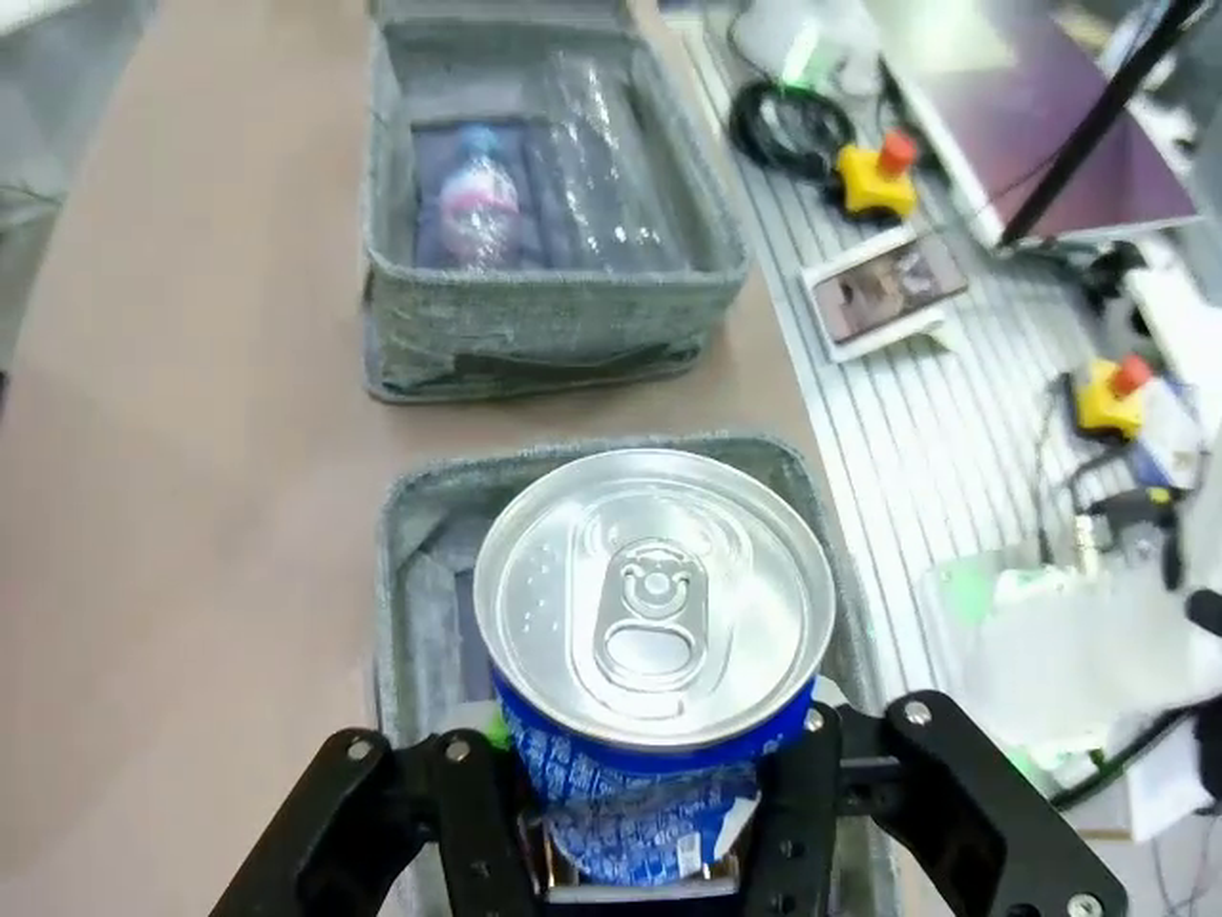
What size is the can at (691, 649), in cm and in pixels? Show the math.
Physical size ≈ 5.1 cm
Edges: (502, 708), (832, 606)
Size in the image = √((832 − 502)² + (708 − 606)²) = 345 px
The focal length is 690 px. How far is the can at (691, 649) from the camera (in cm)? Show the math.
Distance = focal length × physical size ÷ size in the image = 690 × 5.1 ÷ 345 = 10.2 cm
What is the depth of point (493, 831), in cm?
8.5
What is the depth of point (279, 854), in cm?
8.0
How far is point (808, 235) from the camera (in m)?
0.710
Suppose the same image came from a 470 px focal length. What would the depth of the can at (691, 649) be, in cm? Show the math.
Distance = focal length × physical size ÷ size in the image = 470 × 5.1 ÷ 345 = 6.9 cm
